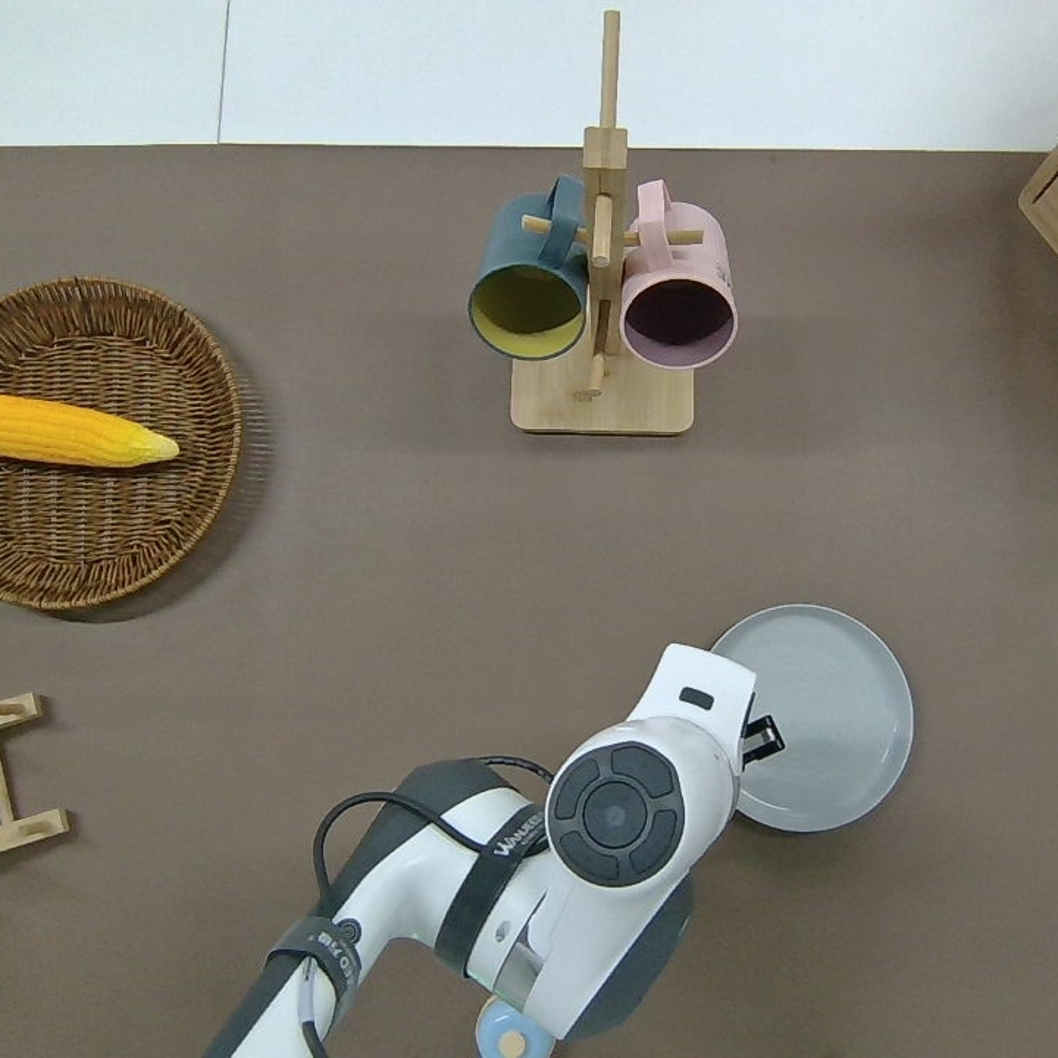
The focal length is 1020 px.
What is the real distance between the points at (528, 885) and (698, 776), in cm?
10.9
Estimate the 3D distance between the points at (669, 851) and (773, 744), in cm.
25.5
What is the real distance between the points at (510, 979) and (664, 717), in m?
0.17
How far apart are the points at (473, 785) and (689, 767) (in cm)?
13.3
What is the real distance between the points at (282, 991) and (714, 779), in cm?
23.7
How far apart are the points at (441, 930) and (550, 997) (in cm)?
6.9
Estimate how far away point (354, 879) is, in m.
0.53
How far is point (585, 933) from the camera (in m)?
0.52
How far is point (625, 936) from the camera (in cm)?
52.4
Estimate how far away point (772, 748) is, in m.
0.74
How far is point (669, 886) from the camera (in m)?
0.53
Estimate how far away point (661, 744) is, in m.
0.53
